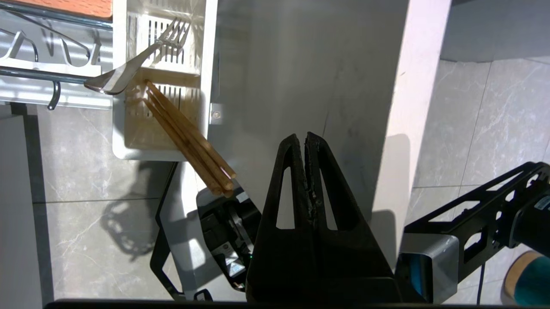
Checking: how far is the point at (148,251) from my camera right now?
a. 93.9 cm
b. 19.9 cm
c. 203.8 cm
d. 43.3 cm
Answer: a
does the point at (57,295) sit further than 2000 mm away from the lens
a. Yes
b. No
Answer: b
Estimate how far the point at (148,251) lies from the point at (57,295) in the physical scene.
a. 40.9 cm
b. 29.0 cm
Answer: b
